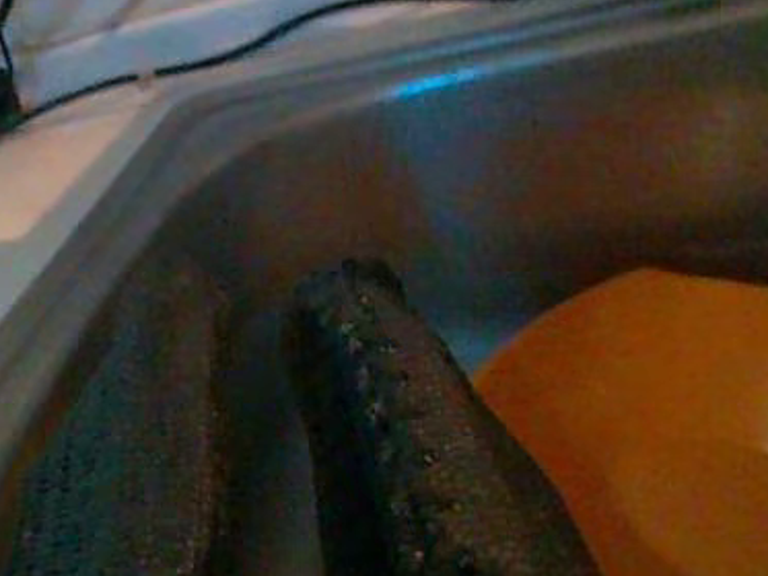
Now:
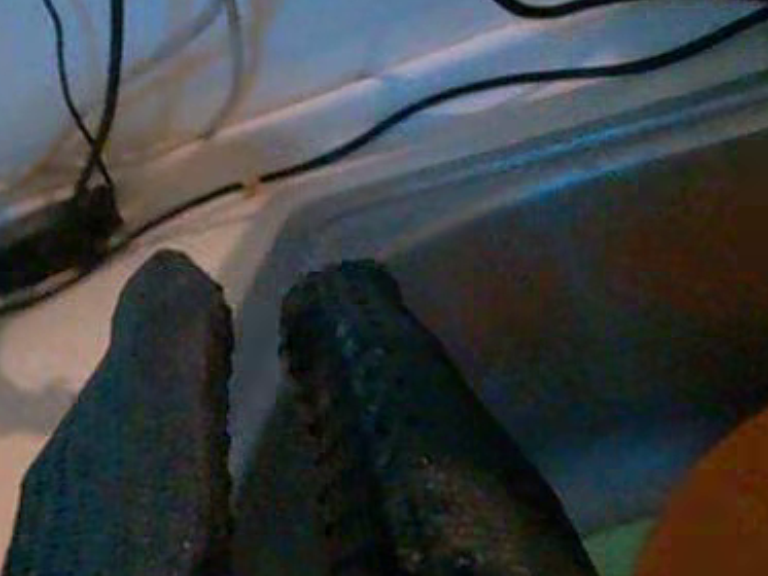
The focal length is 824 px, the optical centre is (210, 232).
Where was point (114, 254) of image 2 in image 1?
[8, 133]
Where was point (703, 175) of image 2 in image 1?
[544, 88]
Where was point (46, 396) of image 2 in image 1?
out of view
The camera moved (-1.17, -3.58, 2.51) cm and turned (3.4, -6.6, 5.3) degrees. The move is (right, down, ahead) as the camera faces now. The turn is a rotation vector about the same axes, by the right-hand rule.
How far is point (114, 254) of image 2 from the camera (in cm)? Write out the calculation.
Match in image 1: (8, 133)
Lens distortion: small
With the camera's turn undone = (8, 133) rotated by (-3.4, 6.6, -5.3) degrees = (101, 198)
Disparity in y = 198 - 254 = -56 px
Pixels from centre = 198 - 232 = -34 px
Depth = (focal length * move down - pixels from centre * move ahead) / disparity = (824 * (-3.58) - (-34) * 2.51) / (-56) = (-2949.92 - (-85.34)) / (-56) = -2864.58 / (-56) = 51.2 cm
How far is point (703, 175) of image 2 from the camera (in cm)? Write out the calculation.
Match in image 1: (544, 88)
Lens distortion: small
With the camera's turn undone = (544, 88) rotated by (-3.4, 6.6, -5.3) degrees = (643, 95)
Disparity in y = 95 - 175 = -80 px
Pixels from centre = 95 - 232 = -137 px
Depth = (focal length * move down - pixels from centre * move ahead) / disparity = (824 * (-3.58) - (-137) * 2.51) / (-80) = (-2949.92 - (-343.87)) / (-80) = -2606.05 / (-80) = 32.6 cm
